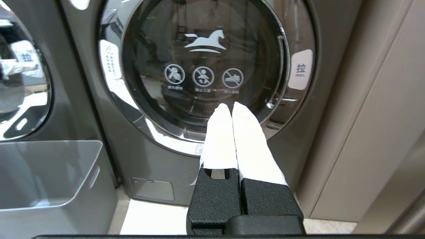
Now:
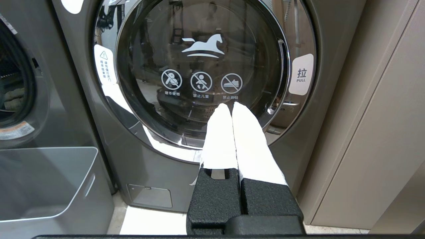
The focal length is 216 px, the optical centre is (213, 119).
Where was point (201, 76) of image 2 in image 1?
[203, 71]
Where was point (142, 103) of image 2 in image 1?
[146, 97]
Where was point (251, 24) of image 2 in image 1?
[252, 21]
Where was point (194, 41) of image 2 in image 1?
[196, 36]
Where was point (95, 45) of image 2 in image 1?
[101, 40]
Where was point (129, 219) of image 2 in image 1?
[132, 213]
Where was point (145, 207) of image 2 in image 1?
[148, 200]
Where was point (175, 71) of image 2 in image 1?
[178, 66]
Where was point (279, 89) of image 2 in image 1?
[279, 84]
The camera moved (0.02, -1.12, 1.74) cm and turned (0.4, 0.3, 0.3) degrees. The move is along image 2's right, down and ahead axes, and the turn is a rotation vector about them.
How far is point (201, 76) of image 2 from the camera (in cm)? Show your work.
In image 1: (203, 71)
Lens distortion: small
With the camera's turn undone = (203, 71) rotated by (-0.4, -0.3, -0.3) degrees = (202, 73)
Shift in y = 73 − 76 = -3 px, too small to triangulate
Estimated depth ≈ 52.2 cm
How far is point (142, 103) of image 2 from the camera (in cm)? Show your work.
In image 1: (146, 97)
Lens distortion: small
With the camera's turn undone = (146, 97) rotated by (-0.4, -0.3, -0.3) degrees = (145, 99)
Shift in y = 99 − 103 = -4 px, too small to triangulate
Estimated depth ≈ 56.8 cm
